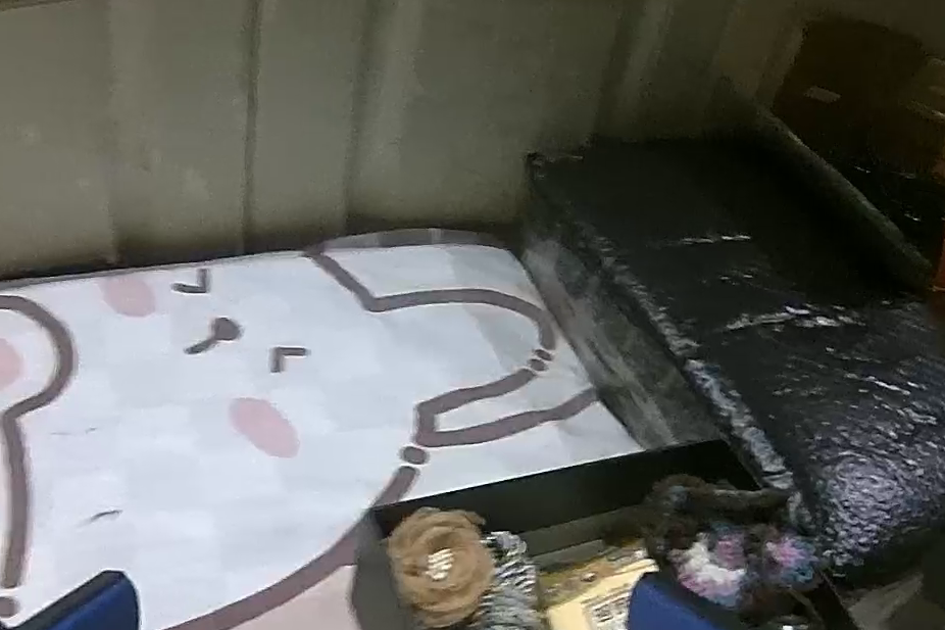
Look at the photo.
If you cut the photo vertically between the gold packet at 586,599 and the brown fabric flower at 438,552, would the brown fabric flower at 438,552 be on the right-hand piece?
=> no
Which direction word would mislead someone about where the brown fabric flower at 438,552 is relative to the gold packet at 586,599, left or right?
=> right
